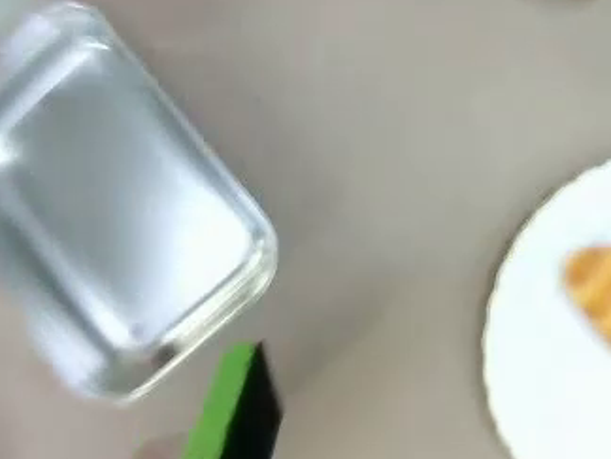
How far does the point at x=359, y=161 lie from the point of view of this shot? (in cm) About 38.3 centimetres from the camera.
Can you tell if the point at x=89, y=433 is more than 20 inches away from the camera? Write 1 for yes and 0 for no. 0
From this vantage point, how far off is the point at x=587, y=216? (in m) That's 0.372 metres.
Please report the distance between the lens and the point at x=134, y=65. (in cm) It's about 33.4 centimetres away.
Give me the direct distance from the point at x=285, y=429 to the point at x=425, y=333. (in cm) It comes to 9.9 centimetres.
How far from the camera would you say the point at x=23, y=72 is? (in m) 0.357 metres, roughly.
